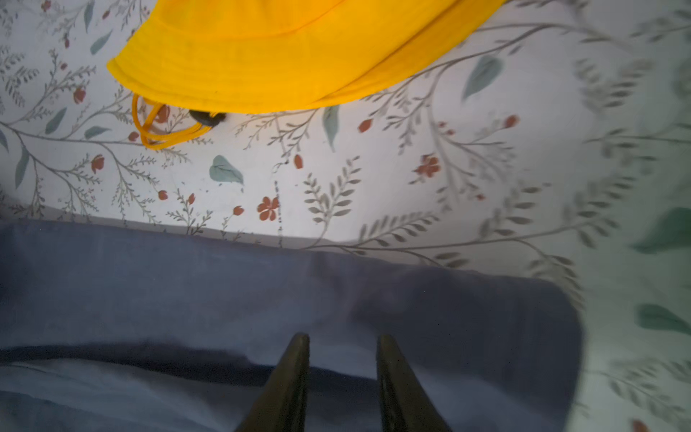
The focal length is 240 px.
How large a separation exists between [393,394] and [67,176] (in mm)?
319

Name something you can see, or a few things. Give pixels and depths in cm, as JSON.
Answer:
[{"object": "yellow hat", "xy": [280, 48], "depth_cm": 16.2}]

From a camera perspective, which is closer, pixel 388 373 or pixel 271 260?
pixel 388 373

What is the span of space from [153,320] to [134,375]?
0.031 m

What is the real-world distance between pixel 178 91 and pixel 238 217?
0.094m

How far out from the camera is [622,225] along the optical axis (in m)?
0.123

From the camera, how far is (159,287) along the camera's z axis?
173 mm

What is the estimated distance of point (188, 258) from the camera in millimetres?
171

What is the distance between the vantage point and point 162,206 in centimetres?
19.1

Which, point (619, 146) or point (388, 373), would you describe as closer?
point (388, 373)

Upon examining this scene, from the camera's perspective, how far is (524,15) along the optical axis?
147 mm

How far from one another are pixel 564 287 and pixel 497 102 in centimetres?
10.2

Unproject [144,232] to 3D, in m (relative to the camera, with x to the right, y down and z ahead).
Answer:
(-0.153, 0.015, 0.186)

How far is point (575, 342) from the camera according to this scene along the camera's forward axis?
4.67 inches

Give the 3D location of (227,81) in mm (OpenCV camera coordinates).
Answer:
(-81, -85, 169)

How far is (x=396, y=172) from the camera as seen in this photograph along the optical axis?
152 millimetres

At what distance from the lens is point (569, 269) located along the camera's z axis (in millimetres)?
125

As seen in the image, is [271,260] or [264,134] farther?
[264,134]
